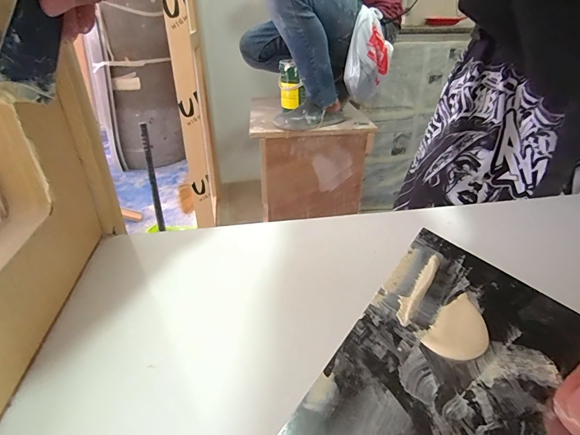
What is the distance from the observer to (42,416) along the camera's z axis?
0.499 ft

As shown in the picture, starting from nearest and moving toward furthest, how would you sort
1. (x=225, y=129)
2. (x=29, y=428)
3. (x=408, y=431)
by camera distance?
(x=408, y=431) < (x=29, y=428) < (x=225, y=129)

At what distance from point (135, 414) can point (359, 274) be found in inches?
5.90

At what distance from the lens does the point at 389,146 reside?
1.792m

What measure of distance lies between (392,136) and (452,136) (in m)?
1.355

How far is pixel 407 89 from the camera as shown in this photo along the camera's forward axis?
1.659m

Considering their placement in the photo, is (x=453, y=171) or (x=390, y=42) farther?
(x=390, y=42)

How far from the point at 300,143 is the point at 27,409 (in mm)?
1162

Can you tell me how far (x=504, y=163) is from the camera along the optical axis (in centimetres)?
47.0

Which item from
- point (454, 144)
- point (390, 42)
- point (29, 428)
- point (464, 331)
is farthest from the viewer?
point (390, 42)

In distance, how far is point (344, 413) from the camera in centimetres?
9.2

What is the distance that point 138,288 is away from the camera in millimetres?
215

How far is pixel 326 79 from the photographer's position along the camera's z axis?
3.796ft

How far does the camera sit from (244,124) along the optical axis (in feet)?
7.286

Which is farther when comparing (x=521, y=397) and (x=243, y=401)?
(x=243, y=401)

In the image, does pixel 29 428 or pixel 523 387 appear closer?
pixel 523 387

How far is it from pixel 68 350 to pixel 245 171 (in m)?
2.173

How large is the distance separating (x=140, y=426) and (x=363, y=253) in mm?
169

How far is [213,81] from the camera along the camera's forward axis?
6.422 ft

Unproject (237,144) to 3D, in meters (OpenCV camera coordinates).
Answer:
(-0.337, -0.479, 2.174)

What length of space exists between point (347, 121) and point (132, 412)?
1.262 m

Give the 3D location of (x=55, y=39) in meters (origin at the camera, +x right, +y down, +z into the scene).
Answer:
(-0.130, -0.099, 0.184)

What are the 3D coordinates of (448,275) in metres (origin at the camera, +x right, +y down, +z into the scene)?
(0.070, 0.025, 0.150)
